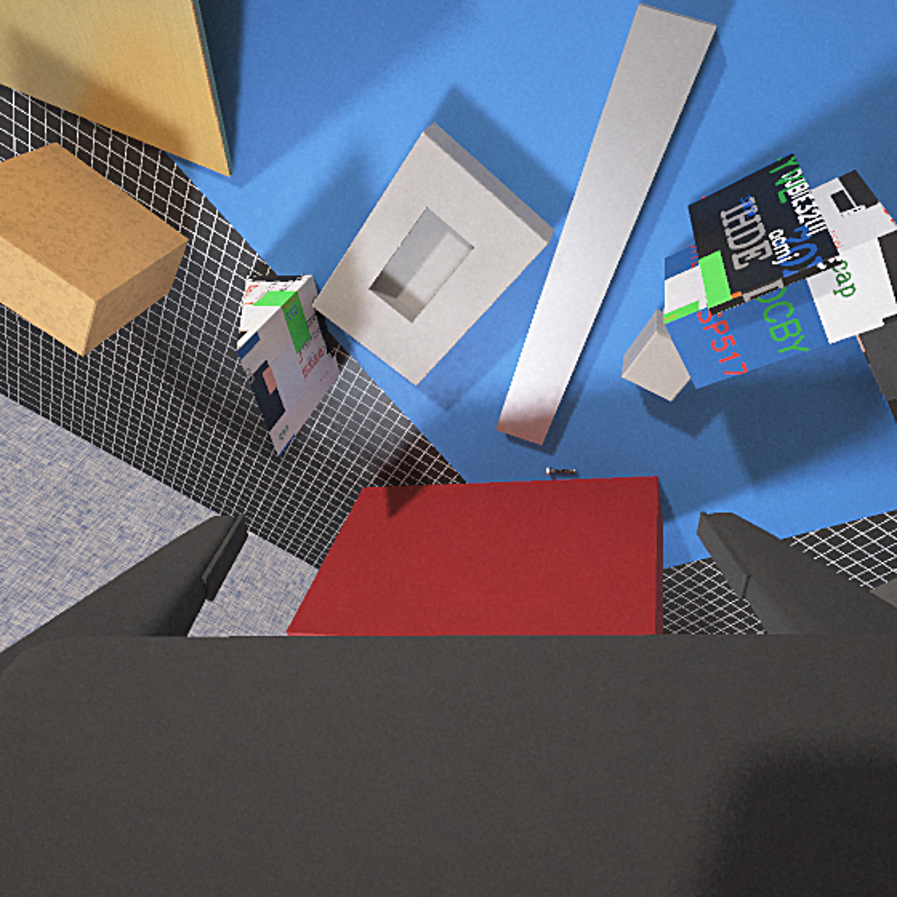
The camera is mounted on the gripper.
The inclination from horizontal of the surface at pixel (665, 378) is 0°.
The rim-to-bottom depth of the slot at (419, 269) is 1 centimeter.
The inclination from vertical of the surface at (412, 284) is 90°.
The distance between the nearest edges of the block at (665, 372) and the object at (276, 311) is 18 centimeters.
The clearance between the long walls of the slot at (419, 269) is 3 centimeters.
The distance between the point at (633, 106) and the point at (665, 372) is 13 centimeters.
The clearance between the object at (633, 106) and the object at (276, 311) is 11 centimeters.
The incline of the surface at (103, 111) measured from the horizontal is 22°.
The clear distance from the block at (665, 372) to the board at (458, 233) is 7 centimeters.
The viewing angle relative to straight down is 43°.
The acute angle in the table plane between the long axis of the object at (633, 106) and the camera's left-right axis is 79°.
